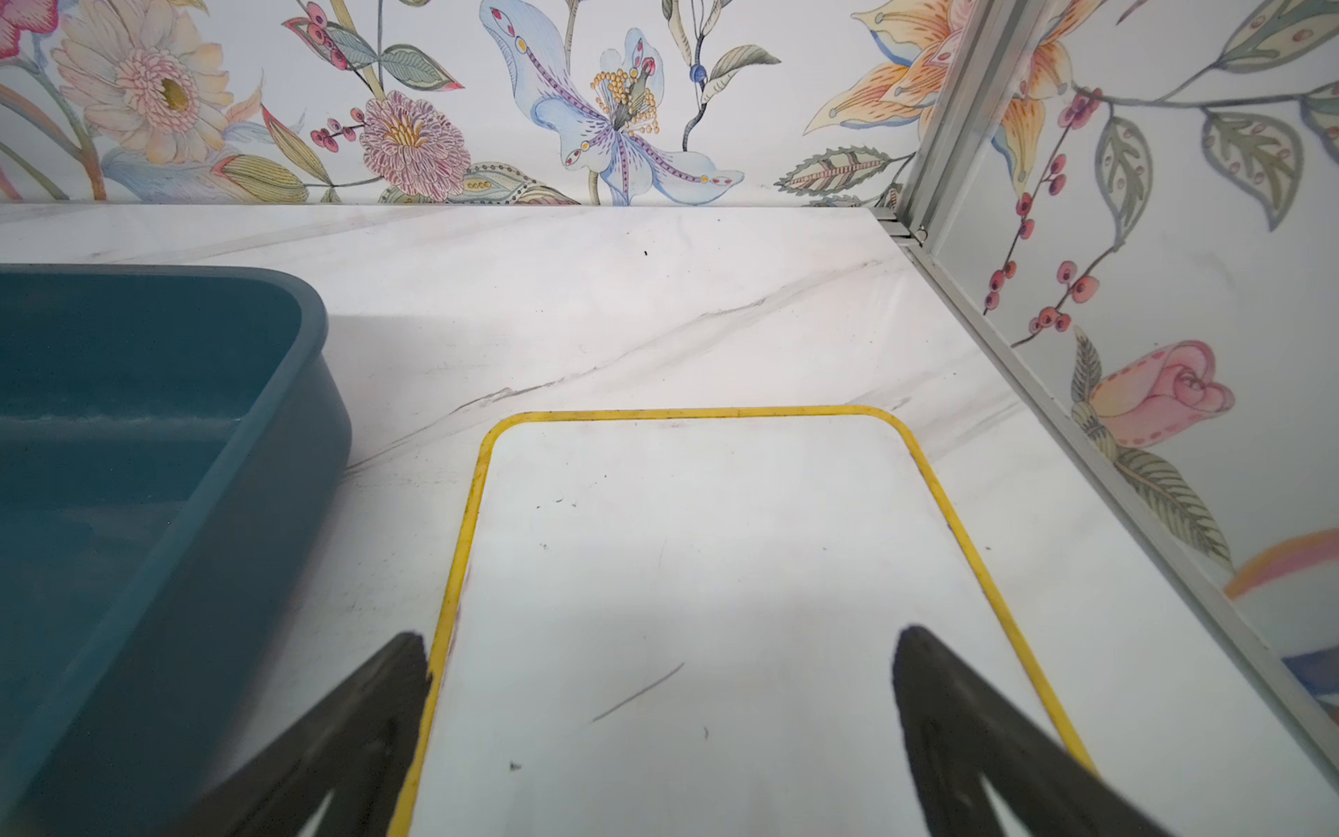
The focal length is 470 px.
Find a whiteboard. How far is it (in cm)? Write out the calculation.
Pixel: (704, 568)
Edges: (455, 625), (1000, 625)
Span in pixels = 1000 − 455 = 545 px
True span ≈ 21.3 cm
Distance from the camera = focal length × true span ÷ span in pixels = 470 × 21.3 ÷ 545 = 18.4 cm
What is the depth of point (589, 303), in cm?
32.0
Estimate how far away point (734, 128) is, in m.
0.406
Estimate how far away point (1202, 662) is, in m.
0.179
